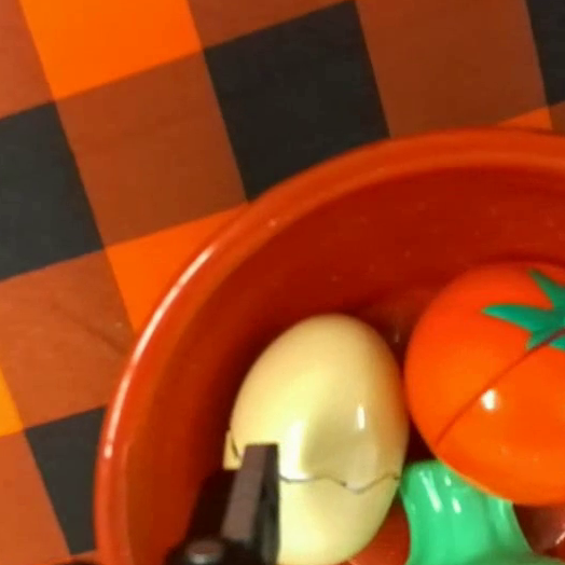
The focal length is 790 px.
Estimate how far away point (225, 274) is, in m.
0.168
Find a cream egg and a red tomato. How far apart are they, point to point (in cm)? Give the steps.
Cream egg: at (321, 395), depth ≈ 18.4 cm
Red tomato: at (527, 391), depth ≈ 16.6 cm
Difference across the image ≈ 4.4 cm
Depth difference = 18.4 - 16.6 = 1.8 cm
Straight-line distance = sqrt(difference across the image^2 + depth difference^2) = sqrt(4.4^2 + 1.8^2) = 4.8 cm
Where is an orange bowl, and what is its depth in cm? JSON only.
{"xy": [426, 206], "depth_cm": 18.2}
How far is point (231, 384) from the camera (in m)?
0.205
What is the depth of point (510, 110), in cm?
20.7
